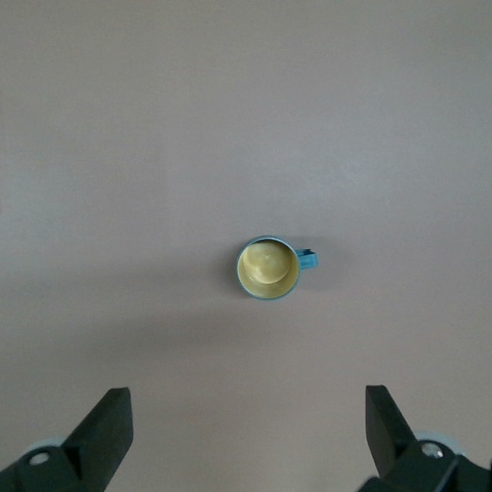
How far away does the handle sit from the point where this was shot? 55.3 centimeters.
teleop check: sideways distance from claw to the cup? Something like 0.6 centimeters to the right.
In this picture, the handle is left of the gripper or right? My answer: right.
